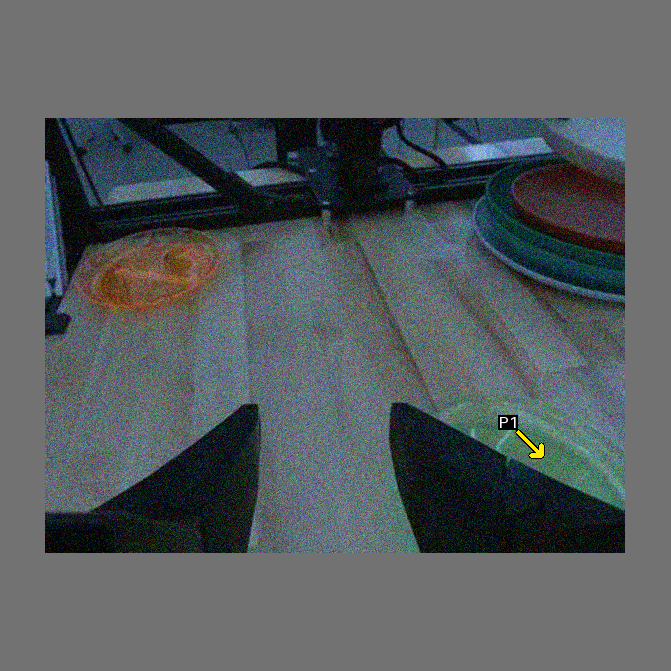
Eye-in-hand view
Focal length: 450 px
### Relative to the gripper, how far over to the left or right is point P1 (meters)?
0.155 meters to the right

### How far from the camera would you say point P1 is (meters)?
about 0.293 meters

